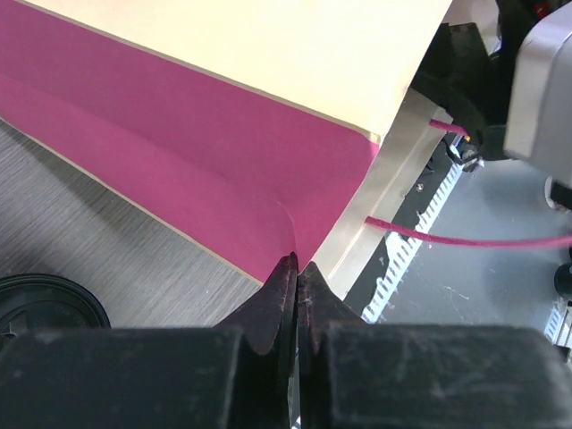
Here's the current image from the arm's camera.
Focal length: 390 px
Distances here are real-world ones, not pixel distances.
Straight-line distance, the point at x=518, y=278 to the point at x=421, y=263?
24cm
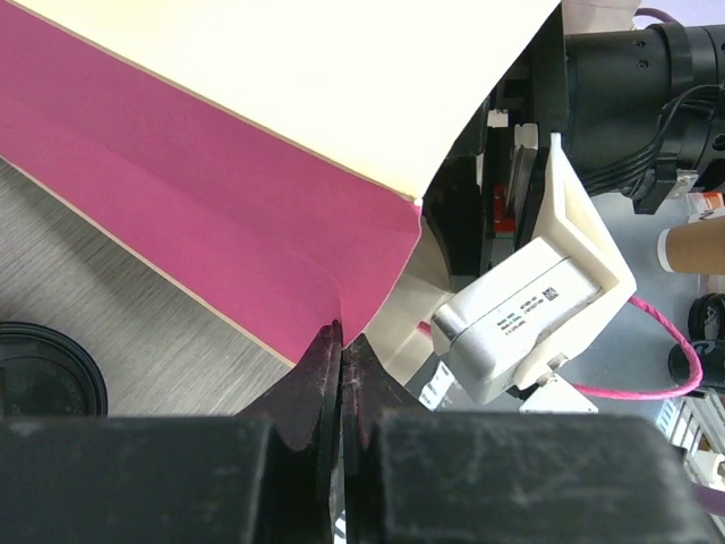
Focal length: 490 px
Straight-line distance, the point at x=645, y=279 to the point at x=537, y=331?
65cm
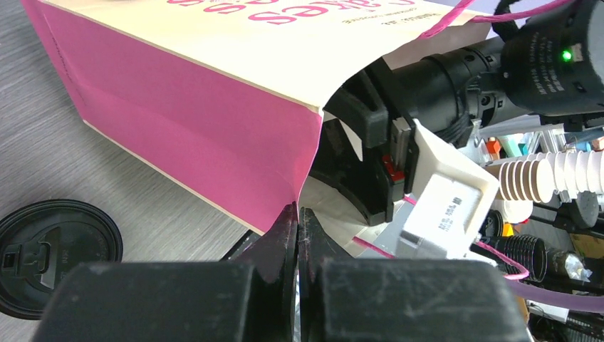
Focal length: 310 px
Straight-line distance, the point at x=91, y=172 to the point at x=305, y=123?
29cm
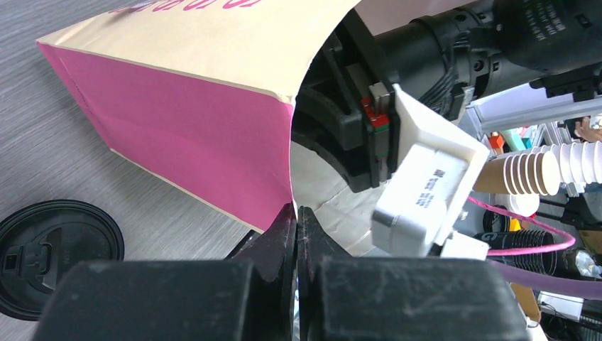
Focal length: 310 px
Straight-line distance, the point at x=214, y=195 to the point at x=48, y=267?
17cm
